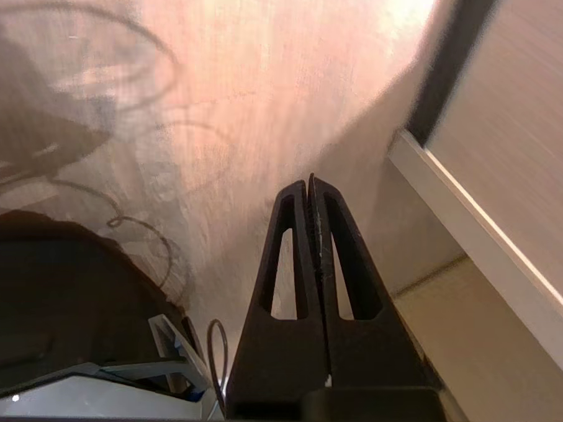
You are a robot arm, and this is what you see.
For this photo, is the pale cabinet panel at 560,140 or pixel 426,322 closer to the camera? The pale cabinet panel at 560,140.
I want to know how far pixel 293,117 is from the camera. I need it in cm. Around 52.6 cm.
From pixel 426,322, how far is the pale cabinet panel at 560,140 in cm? Around 89.2 cm.
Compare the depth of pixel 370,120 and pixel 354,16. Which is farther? Pixel 370,120.
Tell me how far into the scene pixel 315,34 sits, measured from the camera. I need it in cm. Around 44.4 cm.
